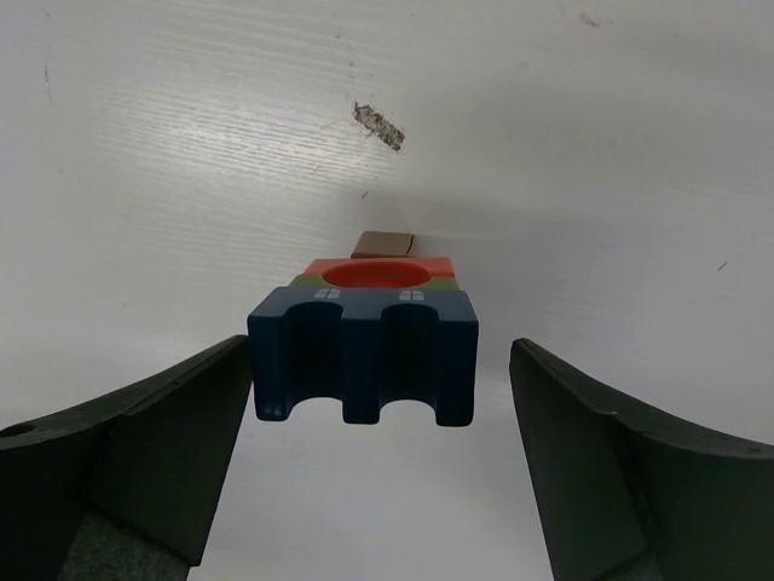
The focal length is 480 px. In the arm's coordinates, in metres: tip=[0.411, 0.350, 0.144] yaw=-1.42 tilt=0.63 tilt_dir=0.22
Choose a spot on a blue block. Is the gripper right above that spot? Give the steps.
Blue block: at (367, 347)
Where the gripper would land: (379, 347)
Error right in the picture ~ -0.002 m
Error up in the picture ~ 0.009 m
Picture right, in the arm's axes = (cos(yaw), sin(yaw)) = (cos(-1.42), sin(-1.42)) = (0.150, -0.989)
Picture up, in the arm's axes = (-sin(yaw), cos(yaw)) = (0.989, 0.150)
Move = error right * picture right + error up * picture up = -0.002 * (0.150, -0.989) + 0.009 * (0.989, 0.150) = (0.009, 0.003) m
Target = tip + move = (0.411, 0.350) + (0.009, 0.003) = (0.420, 0.353) m
Length of the move = sqrt(0.009**2 + 0.003**2) = 0.009 m
Lined up (within 0.02 m)? 0.009 < 0.02, so yes
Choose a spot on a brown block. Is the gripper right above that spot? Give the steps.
Brown block: at (375, 245)
Where the gripper would land: (379, 347)
Error right in the picture ~ -0.012 m
Error up in the picture ~ 0.016 m
Picture right, in the arm's axes = (cos(yaw), sin(yaw)) = (cos(-1.42), sin(-1.42)) = (0.150, -0.989)
Picture up, in the arm's axes = (-sin(yaw), cos(yaw)) = (0.989, 0.150)
Move = error right * picture right + error up * picture up = -0.012 * (0.150, -0.989) + 0.016 * (0.989, 0.150) = (0.014, 0.014) m
Target = tip + move = (0.411, 0.350) + (0.014, 0.014) = (0.425, 0.364) m
Length of the move = sqrt(0.014**2 + 0.014**2) = 0.01980 m
Lined up (within 0.02 m)? 0.01980 < 0.02, so yes
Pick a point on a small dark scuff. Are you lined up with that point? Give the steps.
Small dark scuff: at (371, 120)
Where the gripper would land: (379, 347)
Error right in the picture ~ -0.014 m
Error up in the picture ~ 0.079 m
Picture right, in the arm's axes = (cos(yaw), sin(yaw)) = (cos(-1.42), sin(-1.42)) = (0.150, -0.989)
Picture up, in the arm's axes = (-sin(yaw), cos(yaw)) = (0.989, 0.150)
Move = error right * picture right + error up * picture up = -0.014 * (0.150, -0.989) + 0.079 * (0.989, 0.150) = (0.076, 0.026) m
Target = tip + move = (0.411, 0.350) + (0.076, 0.026) = (0.487, 0.376) m
Length of the move = sqrt(0.076**2 + 0.026**2) = 0.080 m
Lined up (within 0.02 m)? 0.080 >= 0.02, so no
